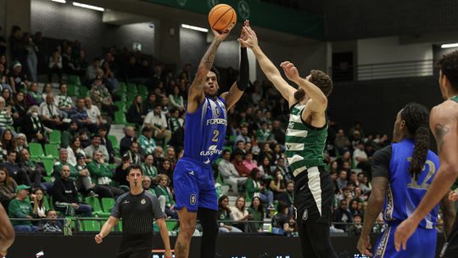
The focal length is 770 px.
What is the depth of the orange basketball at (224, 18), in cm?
796.1
